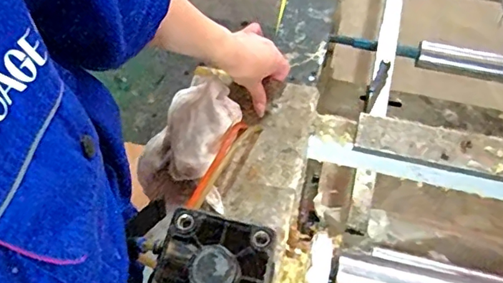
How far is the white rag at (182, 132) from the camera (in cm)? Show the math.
Edges: (223, 82), (146, 196)
Real size ≈ 17.8 cm
Size in pixels = √((223 - 146)² + (196 - 82)²) = 138 px
Focal length ≈ 500 px
Distance = focal length × real size / size in pixels = 500 × 17.8 / 138 = 64.5 cm
